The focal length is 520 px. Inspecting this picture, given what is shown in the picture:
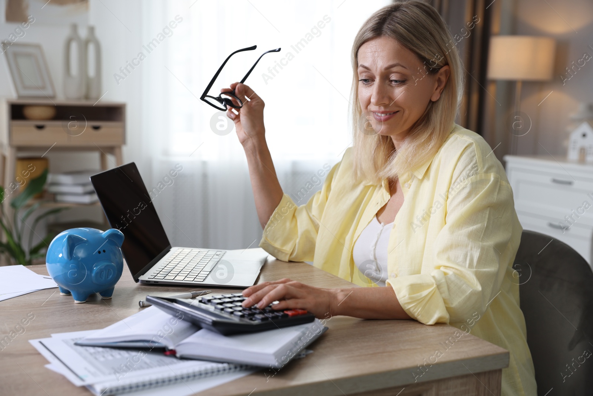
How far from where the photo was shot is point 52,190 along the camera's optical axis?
2658mm

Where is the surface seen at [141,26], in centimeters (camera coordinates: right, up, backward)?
(-90, 100, -306)

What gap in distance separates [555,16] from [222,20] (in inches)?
86.0

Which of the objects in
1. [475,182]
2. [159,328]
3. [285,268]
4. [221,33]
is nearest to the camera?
[159,328]

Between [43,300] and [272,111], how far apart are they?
258 cm

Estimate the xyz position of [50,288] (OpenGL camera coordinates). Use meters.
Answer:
(-0.49, -0.18, -1.04)

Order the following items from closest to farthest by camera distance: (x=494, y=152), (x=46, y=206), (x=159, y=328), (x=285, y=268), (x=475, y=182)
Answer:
1. (x=159, y=328)
2. (x=475, y=182)
3. (x=285, y=268)
4. (x=46, y=206)
5. (x=494, y=152)

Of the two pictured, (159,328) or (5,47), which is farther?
(5,47)

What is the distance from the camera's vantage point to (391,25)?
1.20 meters

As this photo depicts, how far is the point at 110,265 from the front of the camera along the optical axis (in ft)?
3.08

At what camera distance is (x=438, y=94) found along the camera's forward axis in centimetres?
124

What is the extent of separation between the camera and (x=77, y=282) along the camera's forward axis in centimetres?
92

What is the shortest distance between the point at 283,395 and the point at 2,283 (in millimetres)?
727

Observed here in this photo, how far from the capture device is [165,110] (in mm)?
3189

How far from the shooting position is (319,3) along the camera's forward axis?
11.2ft

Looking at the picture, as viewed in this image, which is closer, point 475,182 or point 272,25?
point 475,182

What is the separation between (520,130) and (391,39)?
296 centimetres

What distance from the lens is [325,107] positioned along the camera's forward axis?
139 inches

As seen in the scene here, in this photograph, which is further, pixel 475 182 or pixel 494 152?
pixel 494 152

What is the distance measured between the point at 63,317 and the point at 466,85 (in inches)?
138

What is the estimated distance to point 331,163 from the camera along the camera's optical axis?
363 centimetres

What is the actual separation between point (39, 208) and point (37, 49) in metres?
0.88

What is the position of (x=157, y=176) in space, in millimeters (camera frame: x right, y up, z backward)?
(-856, 130, -3221)
